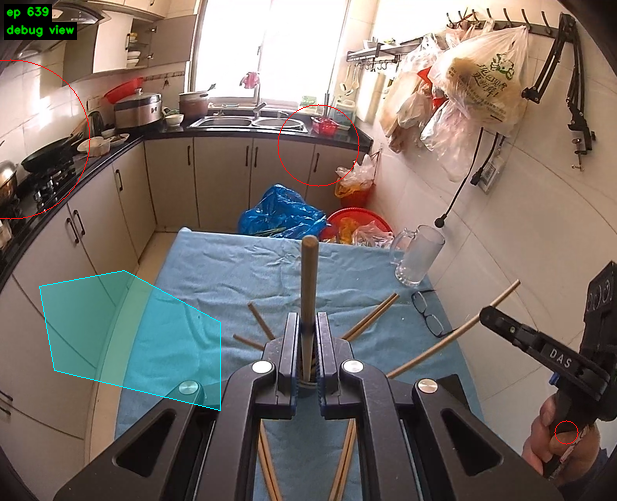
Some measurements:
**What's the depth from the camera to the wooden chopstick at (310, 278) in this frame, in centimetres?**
10.8 cm

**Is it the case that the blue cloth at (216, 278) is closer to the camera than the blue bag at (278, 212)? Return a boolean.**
True

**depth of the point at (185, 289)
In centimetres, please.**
45.4 cm

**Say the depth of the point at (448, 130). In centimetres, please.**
56.6 cm

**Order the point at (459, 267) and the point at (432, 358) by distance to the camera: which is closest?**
The point at (432, 358)

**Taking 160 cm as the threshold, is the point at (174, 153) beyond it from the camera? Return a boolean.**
False

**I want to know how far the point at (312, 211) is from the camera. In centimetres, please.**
91.1 cm

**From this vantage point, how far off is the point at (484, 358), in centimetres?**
49.0 cm

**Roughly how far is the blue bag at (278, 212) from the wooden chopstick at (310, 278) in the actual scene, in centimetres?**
87.2 cm

